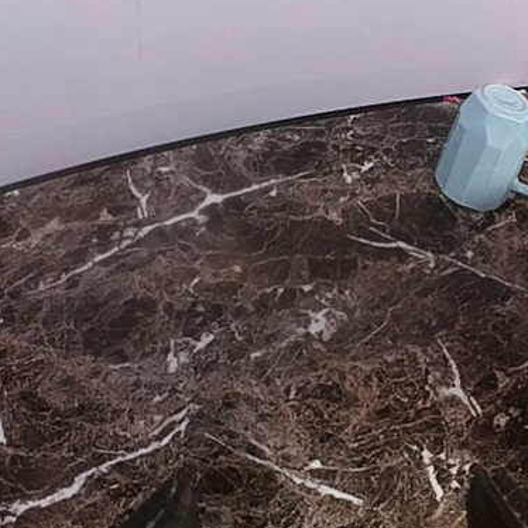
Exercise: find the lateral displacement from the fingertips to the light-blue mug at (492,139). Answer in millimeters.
Should be 147 mm to the right.
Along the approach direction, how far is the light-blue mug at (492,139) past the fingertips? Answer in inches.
Close to 14.0 in.
